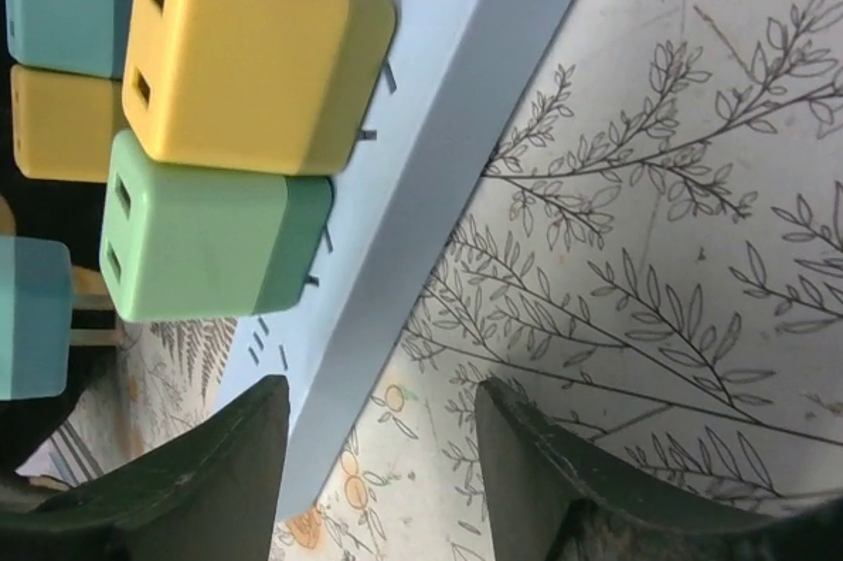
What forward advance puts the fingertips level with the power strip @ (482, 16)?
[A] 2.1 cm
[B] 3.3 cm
[B] 3.3 cm

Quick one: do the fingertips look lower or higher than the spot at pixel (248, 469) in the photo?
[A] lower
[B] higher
[B] higher

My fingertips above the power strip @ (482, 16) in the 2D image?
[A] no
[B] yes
[A] no

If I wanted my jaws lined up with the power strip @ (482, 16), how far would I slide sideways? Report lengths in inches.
right: 0.7 in

